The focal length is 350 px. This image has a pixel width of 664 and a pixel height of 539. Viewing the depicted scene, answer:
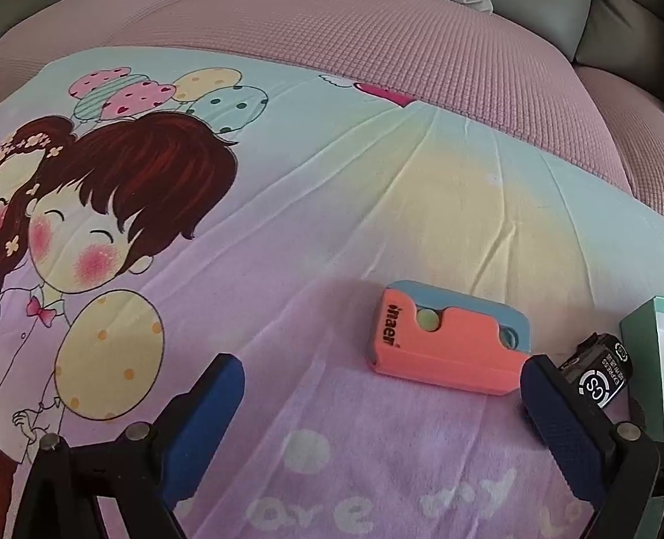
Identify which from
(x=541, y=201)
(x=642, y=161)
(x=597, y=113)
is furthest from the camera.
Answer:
(x=597, y=113)

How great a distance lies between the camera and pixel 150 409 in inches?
4.93

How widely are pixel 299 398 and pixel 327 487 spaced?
0.123 ft

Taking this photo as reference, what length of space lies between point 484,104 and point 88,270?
1.115ft

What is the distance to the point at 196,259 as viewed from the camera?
160mm

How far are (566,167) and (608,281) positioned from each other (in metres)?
0.113

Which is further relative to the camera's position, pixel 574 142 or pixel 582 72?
pixel 582 72

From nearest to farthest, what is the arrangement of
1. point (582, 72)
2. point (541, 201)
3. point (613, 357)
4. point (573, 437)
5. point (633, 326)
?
point (573, 437) → point (613, 357) → point (633, 326) → point (541, 201) → point (582, 72)

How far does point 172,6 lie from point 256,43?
26.9 cm

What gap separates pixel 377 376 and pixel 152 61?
34.2cm

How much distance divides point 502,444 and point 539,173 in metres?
0.194

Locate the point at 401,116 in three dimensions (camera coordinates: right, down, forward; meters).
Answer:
(0.049, -0.113, 0.237)

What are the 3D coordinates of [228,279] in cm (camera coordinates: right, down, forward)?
(-4.8, 0.5, 15.7)

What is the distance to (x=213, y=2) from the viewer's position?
0.397 metres

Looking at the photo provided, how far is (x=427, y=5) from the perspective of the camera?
1.398ft

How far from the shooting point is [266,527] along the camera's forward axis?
10.5 cm

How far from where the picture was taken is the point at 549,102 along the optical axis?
311mm

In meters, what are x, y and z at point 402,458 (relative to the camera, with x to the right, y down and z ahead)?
(0.026, 0.075, 0.123)

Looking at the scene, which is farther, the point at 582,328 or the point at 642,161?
the point at 642,161

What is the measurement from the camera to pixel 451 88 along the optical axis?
290mm

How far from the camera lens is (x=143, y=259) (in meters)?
0.158

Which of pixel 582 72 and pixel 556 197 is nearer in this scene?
pixel 556 197

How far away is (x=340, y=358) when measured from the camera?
0.143m
